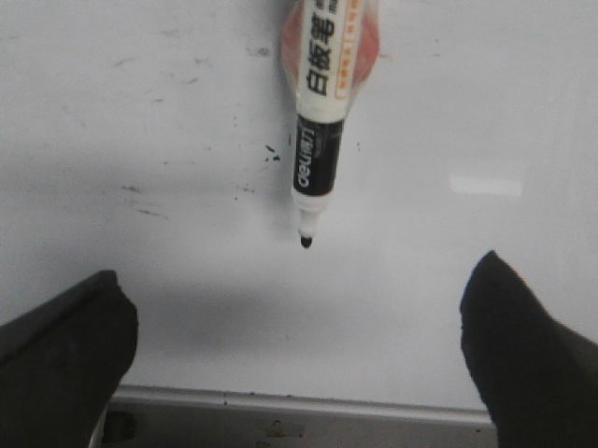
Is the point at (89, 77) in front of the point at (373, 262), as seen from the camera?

yes

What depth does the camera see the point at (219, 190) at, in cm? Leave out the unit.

19.3

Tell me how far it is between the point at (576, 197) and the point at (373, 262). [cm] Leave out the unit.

8.8

